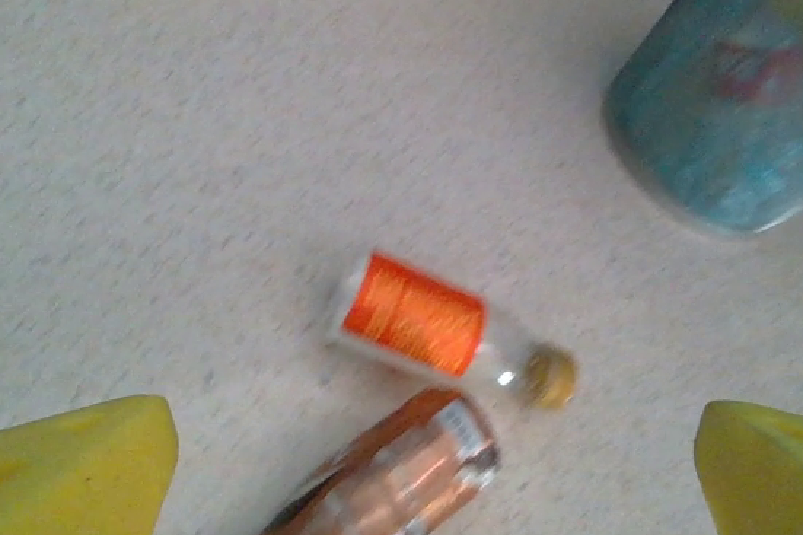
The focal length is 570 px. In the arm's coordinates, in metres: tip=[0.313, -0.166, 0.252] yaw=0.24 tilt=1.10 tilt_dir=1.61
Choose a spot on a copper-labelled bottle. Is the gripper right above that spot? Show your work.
Copper-labelled bottle: at (394, 484)
Spot straight below the gripper: (266, 533)
Offset right in the image ~ 0.053 m
Offset up in the image ~ 0.021 m
Image right, in the arm's axes = (cos(yaw), sin(yaw)) = (cos(0.24), sin(0.24)) = (0.971, 0.238)
Image up, in the arm's axes = (-sin(yaw), cos(yaw)) = (-0.238, 0.971)
Move = offset right * image right + offset up * image up = 0.053 * (0.971, 0.238) + 0.021 * (-0.238, 0.971) = (0.046, 0.033) m
Target = tip + move = (0.313, -0.166) + (0.046, 0.033) = (0.359, -0.133) m
Length of the move = sqrt(0.046**2 + 0.033**2) = 0.057 m
Lined up (within 0.02 m)? 0.057 >= 0.02, so no
